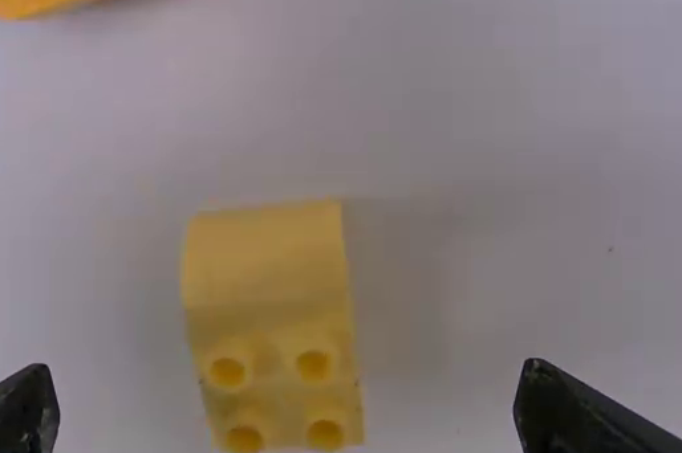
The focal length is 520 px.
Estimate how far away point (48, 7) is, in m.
0.08
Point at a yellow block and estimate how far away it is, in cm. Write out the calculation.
Position in the image: (266, 293)
Opposite edges: (257, 208), (282, 446)
Apparent span = √((282 − 257)² + (446 − 208)²) = 239 px
Physical span ≈ 4.7 cm
Distance = focal length × physical span / apparent span = 520 × 4.7 / 239 = 10.2 cm
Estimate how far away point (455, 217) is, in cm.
10.8
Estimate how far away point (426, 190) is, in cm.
10.6
